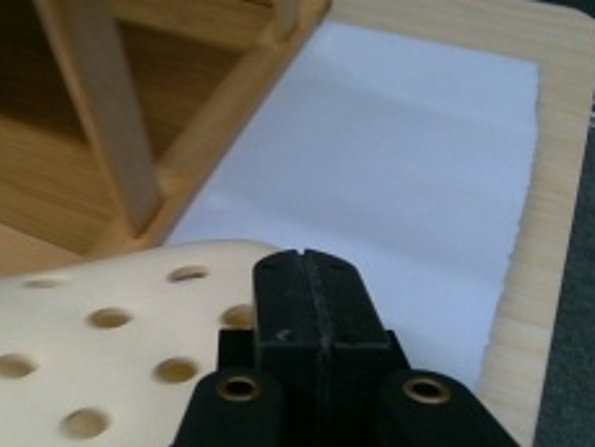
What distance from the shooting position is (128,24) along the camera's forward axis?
0.312m

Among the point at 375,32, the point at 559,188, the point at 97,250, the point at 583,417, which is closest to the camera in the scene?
the point at 97,250

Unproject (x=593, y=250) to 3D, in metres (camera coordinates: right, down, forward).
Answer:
(0.557, 0.054, 1.124)

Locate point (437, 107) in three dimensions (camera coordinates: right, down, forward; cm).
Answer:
(6.6, -5.5, 27.9)

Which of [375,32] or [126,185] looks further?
[375,32]

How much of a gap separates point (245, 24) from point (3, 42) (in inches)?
5.27

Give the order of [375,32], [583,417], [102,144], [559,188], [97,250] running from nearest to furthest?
1. [102,144]
2. [97,250]
3. [559,188]
4. [375,32]
5. [583,417]

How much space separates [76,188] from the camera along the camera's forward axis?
9.38 inches

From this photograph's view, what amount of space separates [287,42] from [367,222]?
117mm

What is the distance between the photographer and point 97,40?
16.5cm

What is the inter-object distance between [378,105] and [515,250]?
95mm

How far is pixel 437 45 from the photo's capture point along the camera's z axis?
0.309 meters

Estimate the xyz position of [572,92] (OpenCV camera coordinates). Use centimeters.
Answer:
(13.5, -6.4, 29.7)

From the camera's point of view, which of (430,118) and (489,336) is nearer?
(489,336)

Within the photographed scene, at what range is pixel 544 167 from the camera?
0.267 metres

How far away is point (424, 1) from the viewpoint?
0.339 m

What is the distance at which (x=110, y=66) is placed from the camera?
17.2 centimetres

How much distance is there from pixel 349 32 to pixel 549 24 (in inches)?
4.35

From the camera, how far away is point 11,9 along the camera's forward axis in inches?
12.67

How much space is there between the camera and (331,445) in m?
0.074

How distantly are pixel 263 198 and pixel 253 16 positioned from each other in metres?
0.126

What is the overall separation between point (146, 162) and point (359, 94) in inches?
4.84
